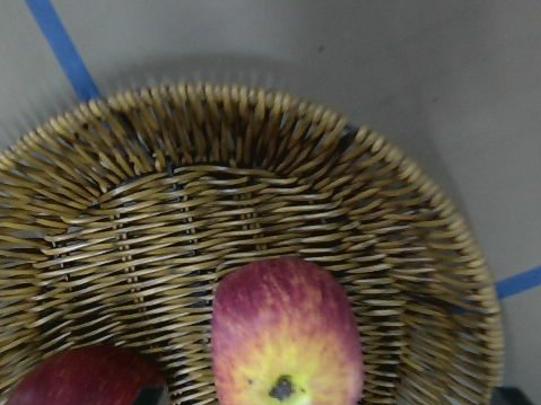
Does point x=352, y=226 appear deeper in the image than point x=329, y=314? Answer: Yes.
Measured from the camera, is point x=182, y=94 farther than point x=48, y=220? Answer: No.
Does the gap between the lens and point x=537, y=35 exceed 20 cm? Answer: Yes.
How far do you reckon point x=182, y=94 is from point x=459, y=241? Report lengths in cm. Answer: 13.3
Camera-to-point x=459, y=241 range? Report lengths in cm. Answer: 22.8
How far into the scene is point x=535, y=55, counting from the camera? Report lengths in cm. Answer: 24.2
